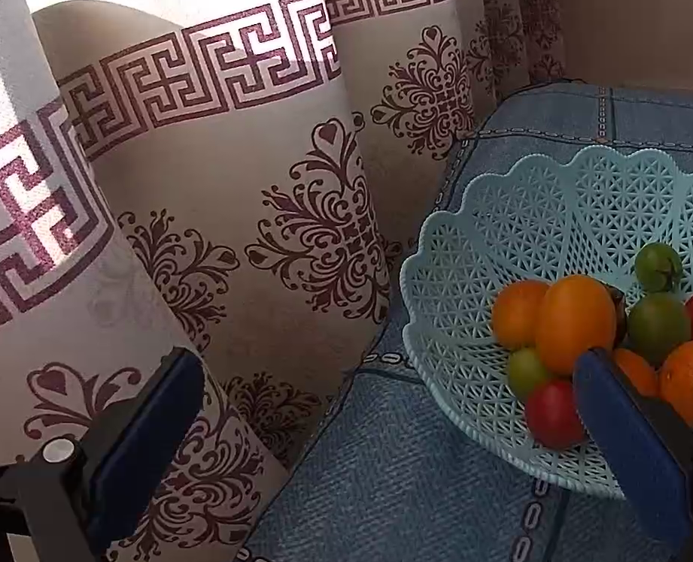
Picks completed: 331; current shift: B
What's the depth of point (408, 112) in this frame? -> Estimated at 41.8 cm.
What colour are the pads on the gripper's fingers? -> The pads are dark blue.
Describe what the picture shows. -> A robot gripper is reaching near a basket of fruit that rests on a denim-look surface beside patterned fabric.
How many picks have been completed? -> 331 picks have been completed.
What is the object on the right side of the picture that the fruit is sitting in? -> It is a plastic basket with a scalloped rim.
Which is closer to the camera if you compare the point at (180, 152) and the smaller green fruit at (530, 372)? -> Closer: the smaller green fruit
